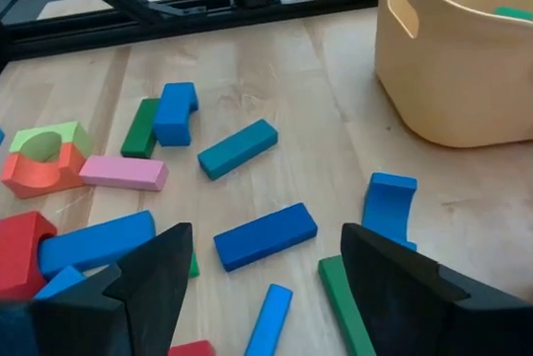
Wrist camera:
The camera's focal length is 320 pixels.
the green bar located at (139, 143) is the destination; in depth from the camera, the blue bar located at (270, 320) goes farther
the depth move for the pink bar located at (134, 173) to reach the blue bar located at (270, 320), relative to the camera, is closer
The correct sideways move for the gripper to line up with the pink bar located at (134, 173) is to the left.
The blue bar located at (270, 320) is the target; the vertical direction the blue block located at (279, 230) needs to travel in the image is down.
